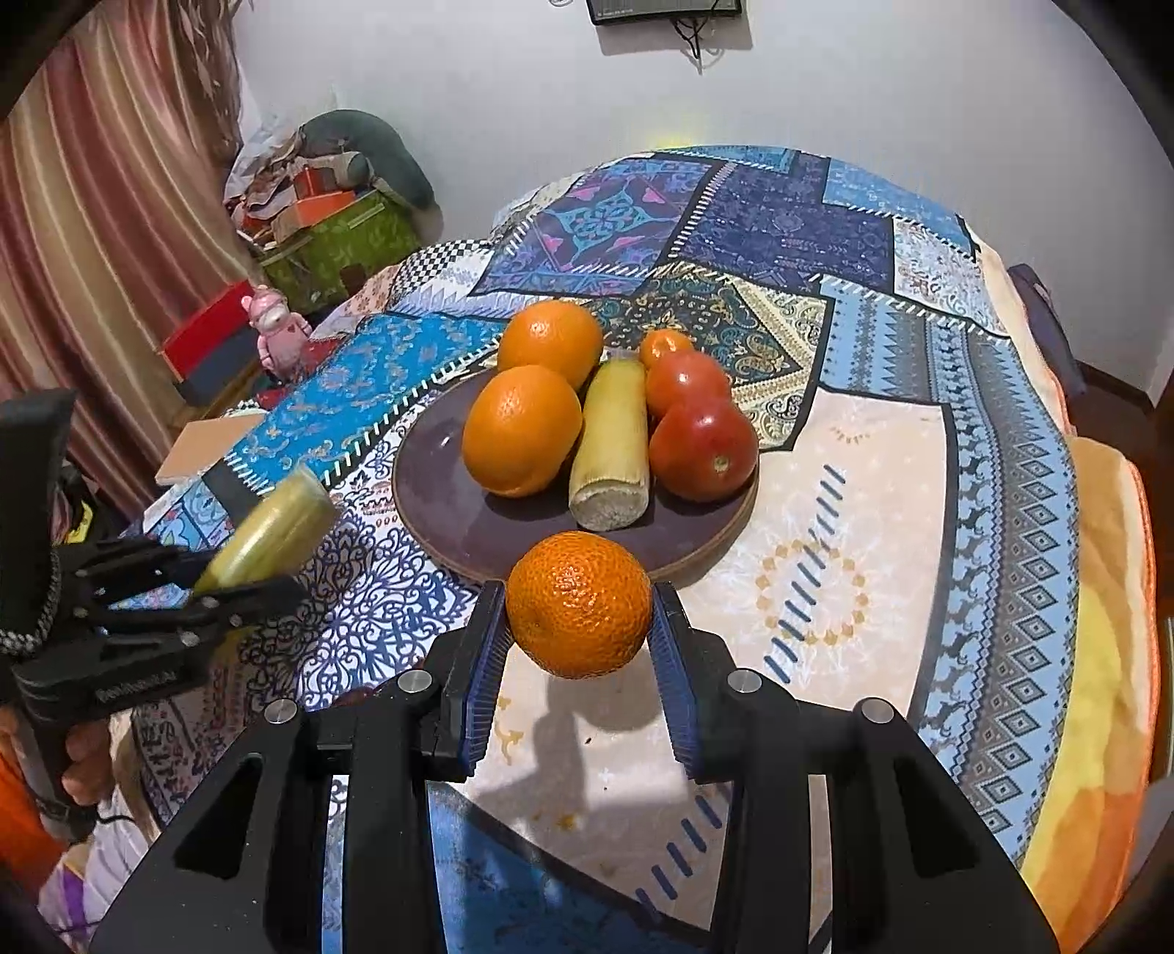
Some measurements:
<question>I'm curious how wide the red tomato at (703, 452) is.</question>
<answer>4.9 cm</answer>
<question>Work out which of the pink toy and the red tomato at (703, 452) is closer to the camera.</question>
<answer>the red tomato</answer>
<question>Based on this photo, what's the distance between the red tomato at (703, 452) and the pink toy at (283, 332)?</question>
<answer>96.6 cm</answer>
